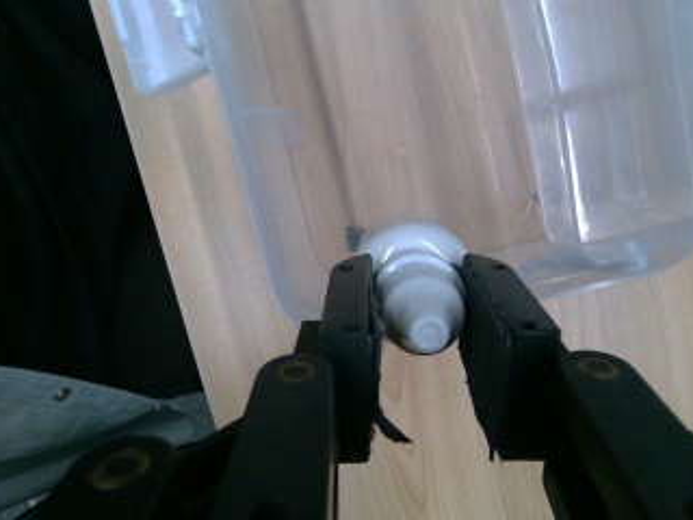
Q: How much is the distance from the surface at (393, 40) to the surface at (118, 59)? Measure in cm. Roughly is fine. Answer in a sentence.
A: The direct distance between the surface at (393, 40) and the surface at (118, 59) works out to 16 cm.
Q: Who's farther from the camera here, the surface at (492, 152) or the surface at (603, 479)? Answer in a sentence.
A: Of the surface at (492, 152) and the surface at (603, 479), the one sitting further away is the surface at (492, 152).
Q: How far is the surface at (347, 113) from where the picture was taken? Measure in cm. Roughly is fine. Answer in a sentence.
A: Seen from the camera, the surface at (347, 113) lies at a depth of 28 cm.
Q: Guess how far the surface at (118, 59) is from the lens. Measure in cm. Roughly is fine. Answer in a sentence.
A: The camera sees the surface at (118, 59) at a depth of 28 cm.
